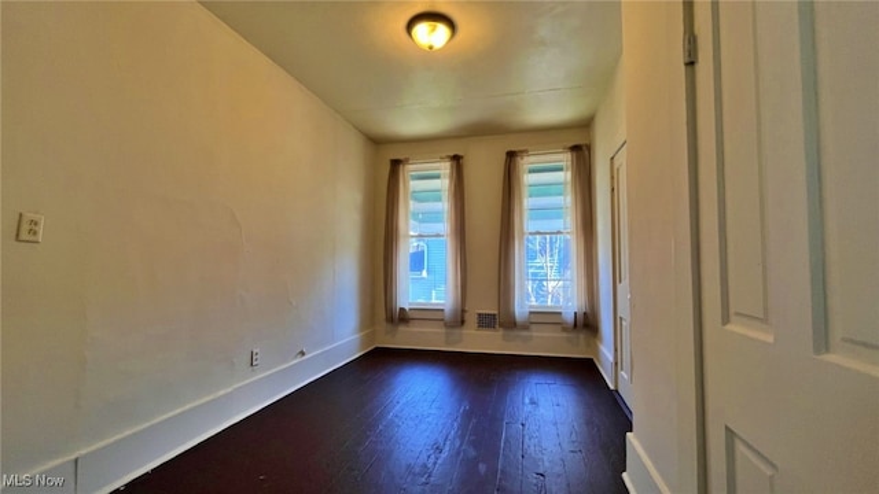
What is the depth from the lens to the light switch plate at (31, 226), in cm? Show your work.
Opposite edges: (29, 212), (29, 243)
Actual span across the line of sight ~ 12.4 cm
Apparent span = 243 - 212 = 31 px
Focal length ~ 380 px
Distance = focal length * actual span / apparent span = 380 * 12.4 / 31 = 152.0 cm
